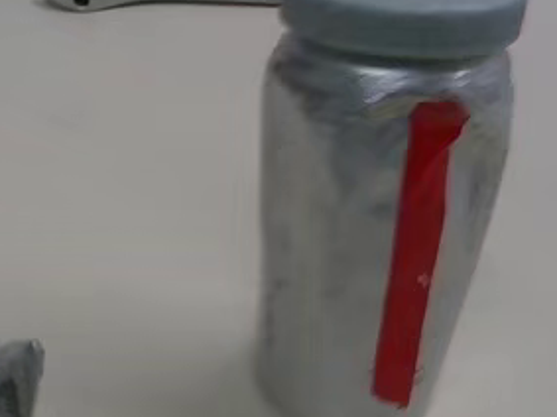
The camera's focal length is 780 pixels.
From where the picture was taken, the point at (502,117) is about 16.7 centimetres away.
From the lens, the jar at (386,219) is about 16.4 centimetres away.
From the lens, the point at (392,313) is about 17.4 centimetres away.
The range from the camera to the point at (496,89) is 16.3 centimetres.
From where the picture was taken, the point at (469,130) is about 16.1 centimetres away.
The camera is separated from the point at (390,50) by 15.2 centimetres.
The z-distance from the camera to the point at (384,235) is 16.5 centimetres.
